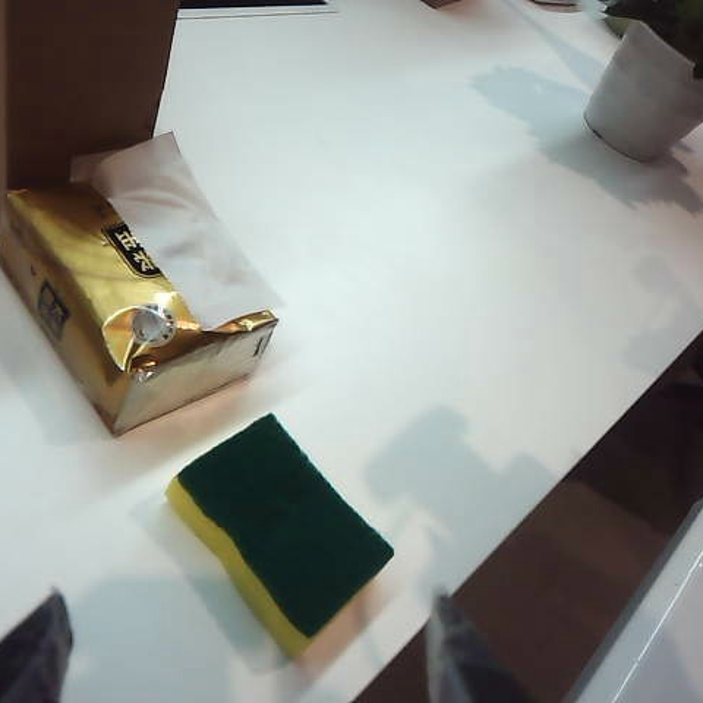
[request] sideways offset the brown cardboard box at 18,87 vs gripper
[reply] Close to 5.4in to the left.
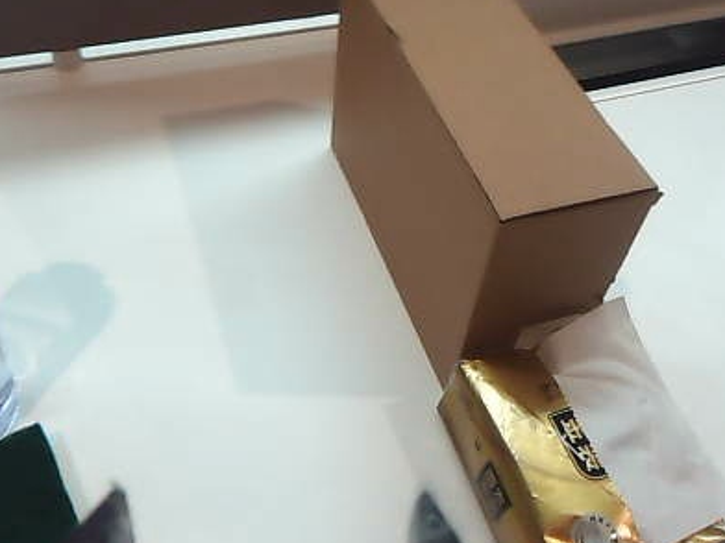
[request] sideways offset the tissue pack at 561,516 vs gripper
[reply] Close to 4.4in to the right.
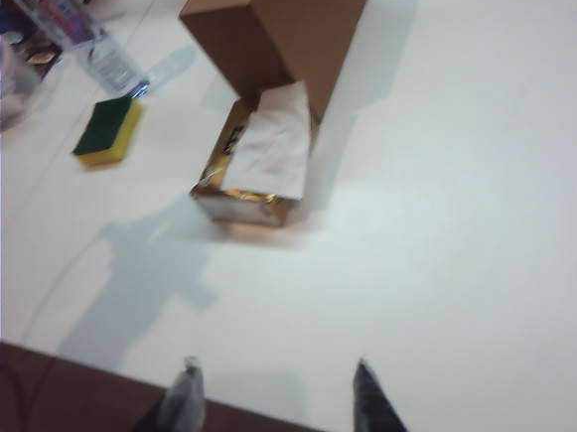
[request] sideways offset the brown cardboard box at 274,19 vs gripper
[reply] Close to 1.9in to the left.
